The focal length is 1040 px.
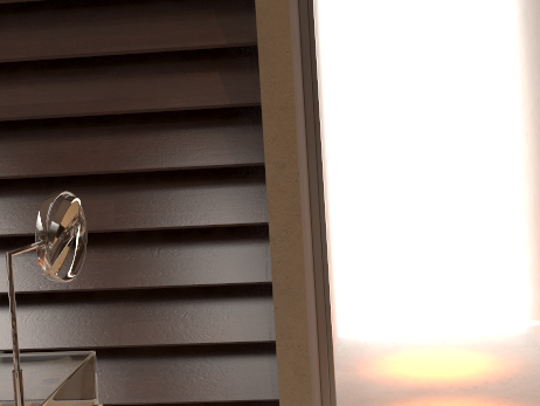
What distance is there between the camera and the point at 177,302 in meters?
3.41

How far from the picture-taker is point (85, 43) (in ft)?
10.8

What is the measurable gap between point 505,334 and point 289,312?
90 centimetres

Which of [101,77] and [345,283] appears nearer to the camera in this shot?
[101,77]

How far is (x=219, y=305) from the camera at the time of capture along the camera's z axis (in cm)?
340

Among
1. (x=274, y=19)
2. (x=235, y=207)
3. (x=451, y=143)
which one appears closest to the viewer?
(x=274, y=19)

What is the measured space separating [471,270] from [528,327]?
0.27 meters

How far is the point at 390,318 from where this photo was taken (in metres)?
3.65

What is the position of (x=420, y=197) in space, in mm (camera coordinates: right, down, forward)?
(518, -21, 3596)

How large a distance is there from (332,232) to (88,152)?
898 millimetres

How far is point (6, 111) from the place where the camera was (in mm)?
3332

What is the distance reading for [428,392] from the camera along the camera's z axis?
12.0ft

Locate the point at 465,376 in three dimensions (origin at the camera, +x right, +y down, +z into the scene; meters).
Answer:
(0.68, 0.60, 3.65)

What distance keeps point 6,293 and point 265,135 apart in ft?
3.40

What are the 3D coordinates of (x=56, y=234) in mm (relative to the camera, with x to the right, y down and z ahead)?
(-418, 61, 2024)

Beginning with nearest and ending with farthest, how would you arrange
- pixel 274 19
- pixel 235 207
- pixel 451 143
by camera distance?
1. pixel 274 19
2. pixel 235 207
3. pixel 451 143

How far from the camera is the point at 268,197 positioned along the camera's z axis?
10.2ft

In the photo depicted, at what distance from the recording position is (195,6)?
3305 millimetres

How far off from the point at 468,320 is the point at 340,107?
857mm

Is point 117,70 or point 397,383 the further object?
point 397,383

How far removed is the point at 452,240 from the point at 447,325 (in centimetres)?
30

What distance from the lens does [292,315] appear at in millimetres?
3141

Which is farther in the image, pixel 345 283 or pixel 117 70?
pixel 345 283
